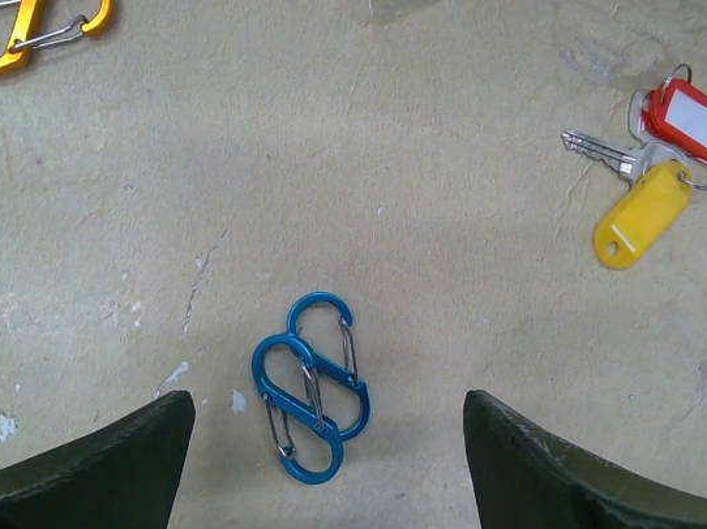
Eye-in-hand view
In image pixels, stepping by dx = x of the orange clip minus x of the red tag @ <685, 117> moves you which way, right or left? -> left
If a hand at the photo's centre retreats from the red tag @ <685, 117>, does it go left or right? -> left
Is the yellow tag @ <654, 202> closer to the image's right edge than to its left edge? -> yes
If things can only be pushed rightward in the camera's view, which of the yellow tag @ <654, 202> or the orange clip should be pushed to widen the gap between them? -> the yellow tag
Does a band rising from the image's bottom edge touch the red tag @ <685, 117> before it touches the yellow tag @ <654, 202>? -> no
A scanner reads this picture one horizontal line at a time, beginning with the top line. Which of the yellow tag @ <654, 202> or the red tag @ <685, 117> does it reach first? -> the red tag
